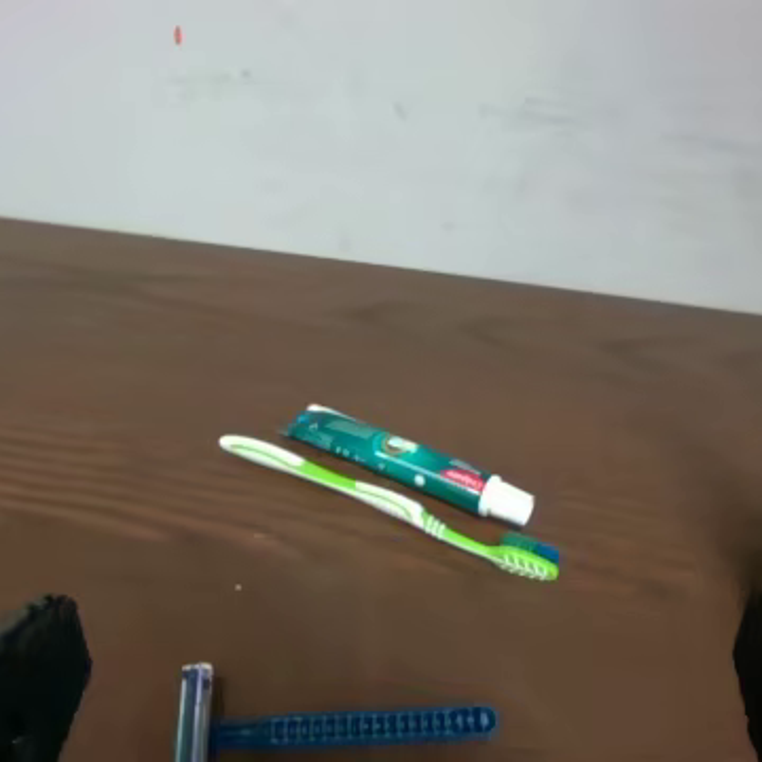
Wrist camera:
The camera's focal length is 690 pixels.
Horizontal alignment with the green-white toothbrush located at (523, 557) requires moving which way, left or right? To reach the green-white toothbrush, the hand has to go right.
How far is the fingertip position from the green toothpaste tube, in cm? Measured from the fingertips, the green toothpaste tube is 25.8cm away.
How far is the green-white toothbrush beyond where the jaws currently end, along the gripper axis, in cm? The approach depth from the fingertips to the green-white toothbrush is about 18.4cm.
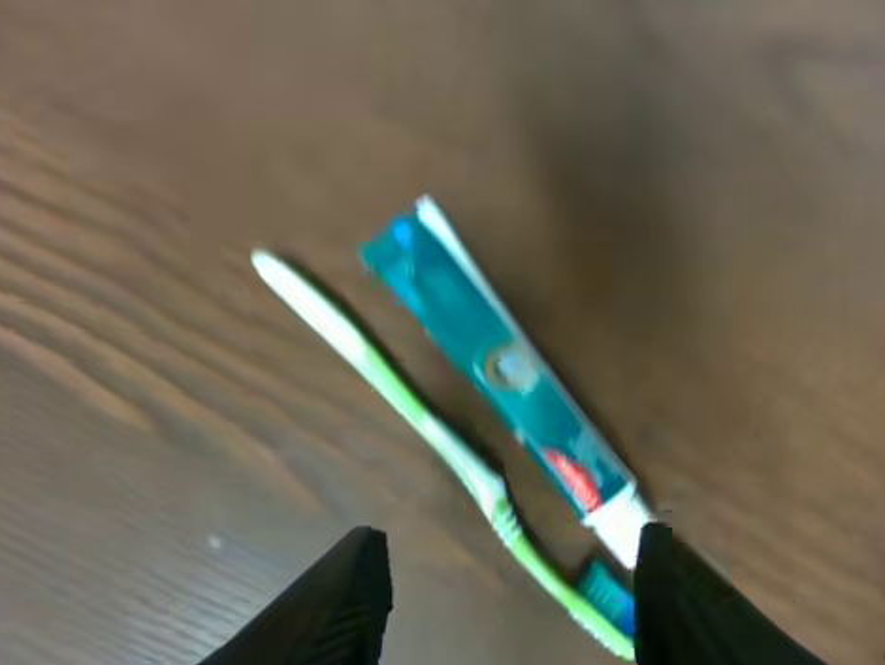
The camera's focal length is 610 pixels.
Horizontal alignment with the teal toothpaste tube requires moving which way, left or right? To reach the teal toothpaste tube, the hand has to go left.
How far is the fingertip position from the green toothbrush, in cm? Measured from the fingertips, the green toothbrush is 11.2cm away.
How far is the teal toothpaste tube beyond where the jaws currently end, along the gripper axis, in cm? The approach depth from the fingertips to the teal toothpaste tube is about 13.7cm.
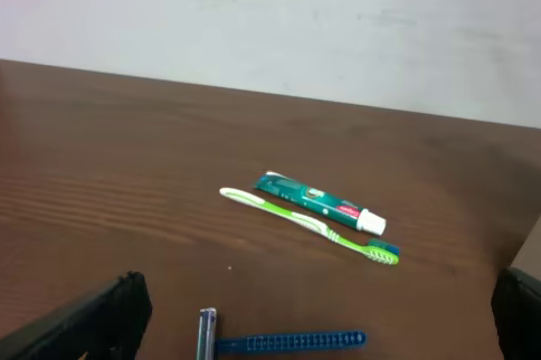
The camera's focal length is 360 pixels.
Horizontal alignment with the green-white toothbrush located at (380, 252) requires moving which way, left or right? To reach the green-white toothbrush, the hand has to go right.
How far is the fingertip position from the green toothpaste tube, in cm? Measured from the fingertips, the green toothpaste tube is 26.8cm away.
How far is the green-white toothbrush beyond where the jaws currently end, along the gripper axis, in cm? The approach depth from the fingertips to the green-white toothbrush is about 18.4cm.
